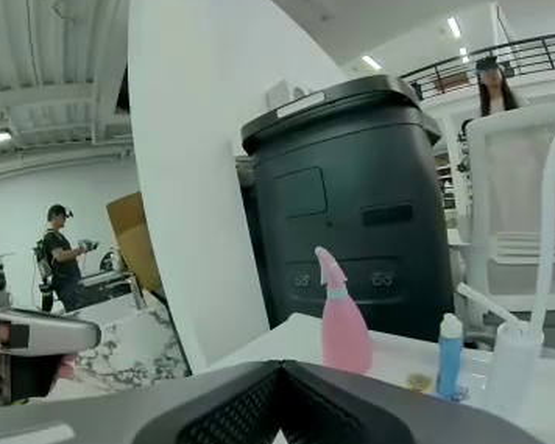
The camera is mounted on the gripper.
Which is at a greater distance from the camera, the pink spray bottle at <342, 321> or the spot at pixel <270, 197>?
spot at pixel <270, 197>

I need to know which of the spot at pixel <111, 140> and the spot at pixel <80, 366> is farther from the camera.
spot at pixel <111, 140>

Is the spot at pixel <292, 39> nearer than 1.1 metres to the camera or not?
no

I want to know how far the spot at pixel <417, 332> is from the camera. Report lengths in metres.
0.51

